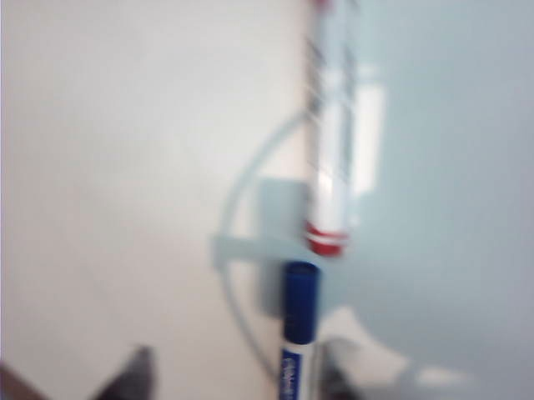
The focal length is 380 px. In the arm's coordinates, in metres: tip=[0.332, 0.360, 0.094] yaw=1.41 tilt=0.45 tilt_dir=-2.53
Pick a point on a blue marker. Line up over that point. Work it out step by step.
Blue marker: at (301, 275)
Where the gripper would land: (301, 256)
Gap right in the image ≈ 0.002 m
Gap up in the image ≈ -0.005 m
Image right, in the arm's axes = (cos(yaw), sin(yaw)) = (cos(1.41), sin(1.41)) = (0.160, 0.987)
Image up, in the arm's axes = (-sin(yaw), cos(yaw)) = (-0.987, 0.160)
Move = gap right · image right + gap up · image up = 0.002 · (0.160, 0.987) + (-0.005) · (-0.987, 0.160) = (0.005, 0.001) m
Target = tip + move = (0.332, 0.360) + (0.005, 0.001) = (0.337, 0.361) m
Length of the move = √(0.005² + 0.001²) = 0.005 m
Lined up before the move (within 0.02 m)? 0.005 < 0.02, so yes
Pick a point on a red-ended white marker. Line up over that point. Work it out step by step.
Red-ended white marker: at (332, 60)
Where the gripper would land: (301, 256)
Gap right in the image ≈ 0.010 m
Gap up in the image ≈ 0.074 m
Image right, in the arm's axes = (cos(yaw), sin(yaw)) = (cos(1.41), sin(1.41)) = (0.160, 0.987)
Image up, in the arm's axes = (-sin(yaw), cos(yaw)) = (-0.987, 0.160)
Move = gap right · image right + gap up · image up = 0.010 · (0.160, 0.987) + 0.074 · (-0.987, 0.160) = (-0.071, 0.022) m
Target = tip + move = (0.332, 0.360) + (-0.071, 0.022) = (0.261, 0.382) m
Length of the move = √((-0.071)² + 0.022²) = 0.074 m
Lined up before the move (within 0.02 m)? 0.074 ≥ 0.02, so no
